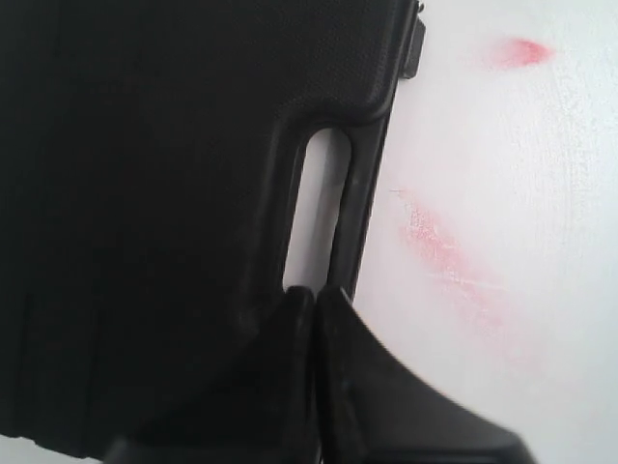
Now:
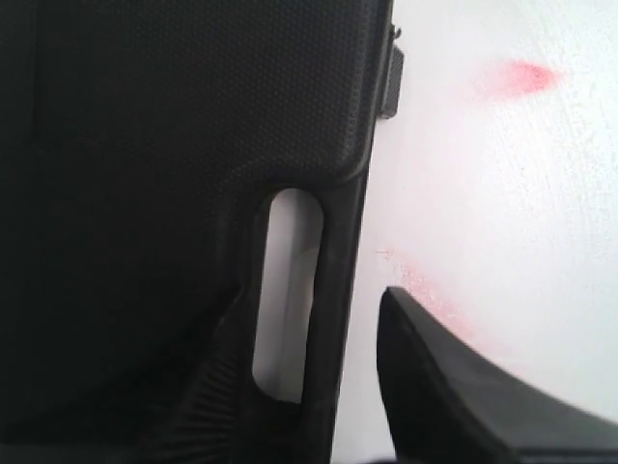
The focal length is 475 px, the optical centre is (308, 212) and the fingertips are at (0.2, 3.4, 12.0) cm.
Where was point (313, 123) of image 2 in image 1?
[350, 69]
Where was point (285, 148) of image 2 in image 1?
[327, 87]
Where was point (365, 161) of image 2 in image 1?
[388, 105]
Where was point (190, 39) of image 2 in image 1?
out of view
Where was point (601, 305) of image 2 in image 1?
[576, 245]
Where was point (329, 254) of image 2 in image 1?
[354, 179]
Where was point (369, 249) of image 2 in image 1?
[385, 188]
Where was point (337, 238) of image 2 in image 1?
[361, 166]
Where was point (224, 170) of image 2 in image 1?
[278, 101]
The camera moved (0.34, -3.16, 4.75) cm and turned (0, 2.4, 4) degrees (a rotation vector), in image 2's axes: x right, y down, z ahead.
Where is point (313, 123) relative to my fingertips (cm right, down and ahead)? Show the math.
Same point in image 1: (350, 69)
Lens distortion: small
Without the rotation = (350, 69) rotated by (0, -2.4, -4) degrees = (320, 67)
Disparity in y = 67 - 123 = -56 px
Pixels from centre = 67 - 212 = -145 px
Depth = (focal length × move down - pixels from centre × move ahead) / disparity = (475 × (-3.16) - (-145) × 4.75) / (-56) = (-1501 - (-688.75)) / (-56) = -812.25 / (-56) = 14.5 cm
Right of the camera = (x - centre x) × depth / focal length = (313 - 308) × 14.5 / 475 = 0.2 cm
Down from the camera = (y - centre y) × depth / focal length = (123 - 212) × 14.5 / 475 = -2.7 cm
From the fingertips = (right, down, depth) - fingertips = (0.2, -2.7, 14.5) - (0.2, 3.4, 12.0) = (0.0, -6.1, 2.5) cm
Between the fingers? no
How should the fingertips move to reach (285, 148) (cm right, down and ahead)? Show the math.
Same point in image 1: (327, 87)
Lens distortion: small
Without the rotation = (327, 87) rotated by (0, -2.4, -4) degrees = (298, 87)
Disparity in y = 87 - 148 = -61 px
Pixels from centre = 87 - 212 = -125 px
Depth = (focal length × move down - pixels from centre × move ahead) / disparity = (475 × (-3.16) - (-125) × 4.75) / (-61) = (-1501 - (-593.75)) / (-61) = -907.25 / (-61) = 14.9 cm
Right of the camera = (x - centre x) × depth / focal length = (285 - 308) × 14.9 / 475 = -0.7 cm
Down from the camera = (y - centre y) × depth / focal length = (148 - 212) × 14.9 / 475 = -2.0 cm
From the fingertips = (right, down, depth) - fingertips = (-0.7, -2.0, 14.9) - (0.2, 3.4, 12.0) = (-0.9, -5.4, 2.9) cm
Between the fingers? no
